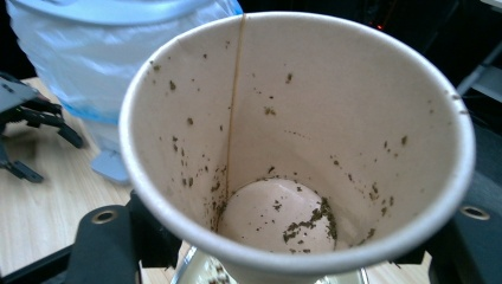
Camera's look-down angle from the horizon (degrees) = 45
